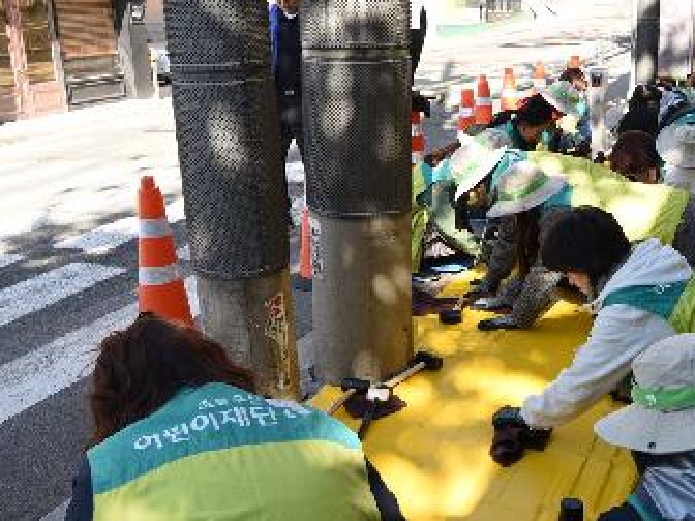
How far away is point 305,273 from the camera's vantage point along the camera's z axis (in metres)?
6.47

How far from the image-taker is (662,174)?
5.82 m

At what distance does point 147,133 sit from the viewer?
15.9m

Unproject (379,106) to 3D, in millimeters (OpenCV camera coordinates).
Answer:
(137, -652, 3934)

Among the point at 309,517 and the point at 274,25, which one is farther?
the point at 274,25

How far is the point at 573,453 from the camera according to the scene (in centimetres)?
375

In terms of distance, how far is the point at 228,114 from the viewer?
348 cm

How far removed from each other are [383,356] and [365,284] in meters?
0.42

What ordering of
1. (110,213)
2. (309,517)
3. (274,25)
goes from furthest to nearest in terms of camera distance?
(110,213) > (274,25) > (309,517)

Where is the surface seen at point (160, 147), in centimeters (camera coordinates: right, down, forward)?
(-282, -169, 1403)

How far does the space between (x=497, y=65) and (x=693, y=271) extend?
71.0 ft

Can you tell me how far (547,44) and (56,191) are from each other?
22.4 m

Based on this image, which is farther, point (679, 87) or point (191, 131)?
point (679, 87)

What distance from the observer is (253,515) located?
4.84 feet

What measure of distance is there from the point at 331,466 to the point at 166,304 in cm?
277

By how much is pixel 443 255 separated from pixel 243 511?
5157 mm

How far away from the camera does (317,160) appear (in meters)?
4.07

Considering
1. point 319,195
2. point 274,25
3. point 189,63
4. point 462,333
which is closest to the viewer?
point 189,63

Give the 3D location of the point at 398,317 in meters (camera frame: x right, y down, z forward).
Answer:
(0.24, 0.27, 4.39)

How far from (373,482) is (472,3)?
48.9 m

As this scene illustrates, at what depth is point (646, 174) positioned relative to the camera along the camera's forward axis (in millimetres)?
5358

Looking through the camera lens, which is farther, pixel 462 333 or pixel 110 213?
pixel 110 213

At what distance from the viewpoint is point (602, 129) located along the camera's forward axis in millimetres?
10399
